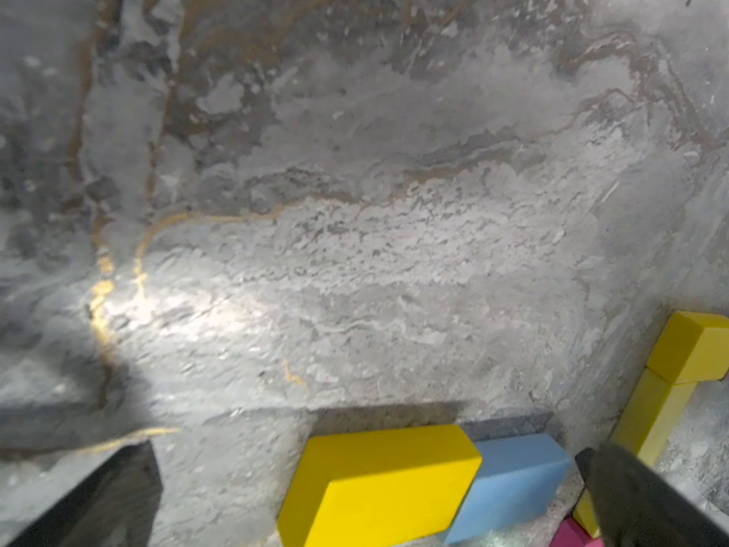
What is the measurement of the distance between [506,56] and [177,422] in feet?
0.377

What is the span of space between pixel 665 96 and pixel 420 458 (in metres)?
0.138

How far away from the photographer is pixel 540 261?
15.4 centimetres

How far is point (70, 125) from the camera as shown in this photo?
7.5 cm

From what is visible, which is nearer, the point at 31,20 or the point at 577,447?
the point at 31,20

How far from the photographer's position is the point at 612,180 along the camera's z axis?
6.10 inches

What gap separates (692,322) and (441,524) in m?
0.148

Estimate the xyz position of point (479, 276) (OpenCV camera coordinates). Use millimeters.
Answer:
(36, 0, 143)

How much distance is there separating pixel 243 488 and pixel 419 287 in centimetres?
7.0

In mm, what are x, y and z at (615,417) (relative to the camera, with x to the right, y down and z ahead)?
(129, 67, 242)

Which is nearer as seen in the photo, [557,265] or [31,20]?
[31,20]

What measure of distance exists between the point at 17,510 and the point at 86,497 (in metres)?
0.034

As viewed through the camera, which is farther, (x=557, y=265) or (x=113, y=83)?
(x=557, y=265)

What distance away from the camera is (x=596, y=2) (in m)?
0.117

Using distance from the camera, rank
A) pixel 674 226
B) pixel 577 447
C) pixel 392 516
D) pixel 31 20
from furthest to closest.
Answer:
pixel 577 447, pixel 674 226, pixel 392 516, pixel 31 20

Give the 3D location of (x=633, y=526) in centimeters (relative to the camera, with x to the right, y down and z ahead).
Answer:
(4.8, 4.2, 8.7)

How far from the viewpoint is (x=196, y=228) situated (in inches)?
3.69

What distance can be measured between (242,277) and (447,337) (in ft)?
0.233

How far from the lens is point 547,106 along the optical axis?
125 mm

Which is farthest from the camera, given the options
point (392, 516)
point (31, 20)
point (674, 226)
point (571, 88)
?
point (674, 226)

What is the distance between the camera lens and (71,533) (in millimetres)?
77

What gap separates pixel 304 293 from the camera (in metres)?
0.114

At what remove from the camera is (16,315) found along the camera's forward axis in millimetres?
86
